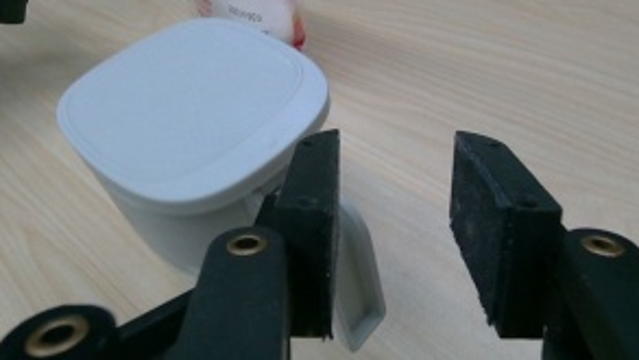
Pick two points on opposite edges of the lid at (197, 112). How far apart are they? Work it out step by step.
Actual size ≈ 7.3 cm
Edge pixels: (102, 176), (293, 49)
Size in the image = √((293 − 102)² + (176 − 49)²) = 229 px
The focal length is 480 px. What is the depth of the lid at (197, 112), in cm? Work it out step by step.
Distance = focal length × actual size ÷ size in the image = 480 × 7.3 ÷ 229 = 15.3 cm
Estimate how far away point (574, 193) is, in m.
0.253
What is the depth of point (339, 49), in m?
0.358
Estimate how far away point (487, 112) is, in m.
0.299
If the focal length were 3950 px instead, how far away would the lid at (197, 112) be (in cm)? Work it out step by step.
Distance = focal length × actual size ÷ size in the image = 3950 × 7.3 ÷ 229 = 125.9 cm
